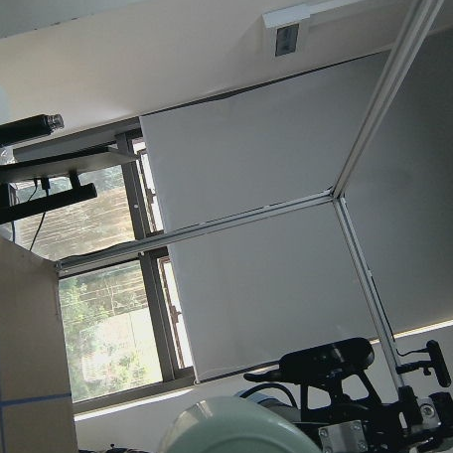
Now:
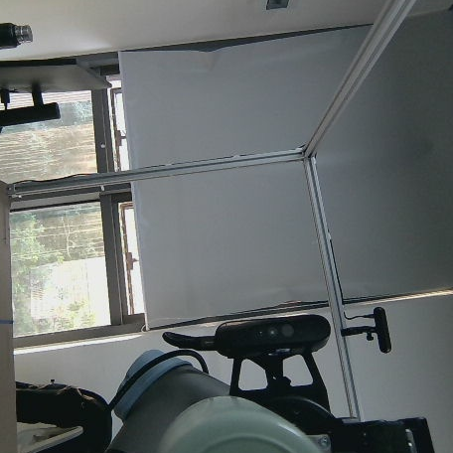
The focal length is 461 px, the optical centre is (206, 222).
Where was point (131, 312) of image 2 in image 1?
[181, 366]
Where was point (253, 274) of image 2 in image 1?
[298, 314]
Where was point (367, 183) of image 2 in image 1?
[400, 208]
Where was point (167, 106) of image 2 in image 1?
[192, 160]
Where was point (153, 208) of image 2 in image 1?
[190, 260]
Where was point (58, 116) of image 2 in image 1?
[95, 195]
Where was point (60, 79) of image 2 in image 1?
[94, 164]
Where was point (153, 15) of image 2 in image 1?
[169, 78]
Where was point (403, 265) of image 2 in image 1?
[452, 287]
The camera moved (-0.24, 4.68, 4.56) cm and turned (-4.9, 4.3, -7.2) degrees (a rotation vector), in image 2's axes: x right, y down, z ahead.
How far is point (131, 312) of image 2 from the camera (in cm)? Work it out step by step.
In image 1: (181, 366)
Lens distortion: small
Without the rotation = (181, 366) rotated by (4.9, -4.3, 7.2) degrees = (132, 319)
Parallax in y = 319 − 312 = 7 px, too small to triangulate
Depth ≈ 261.1 cm
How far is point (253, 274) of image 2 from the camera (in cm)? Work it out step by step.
In image 1: (298, 314)
Lens distortion: small
Without the rotation = (298, 314) rotated by (4.9, -4.3, 7.2) degrees = (252, 281)
Parallax in y = 281 − 274 = 7 px, too small to triangulate
Depth ≈ 259.1 cm
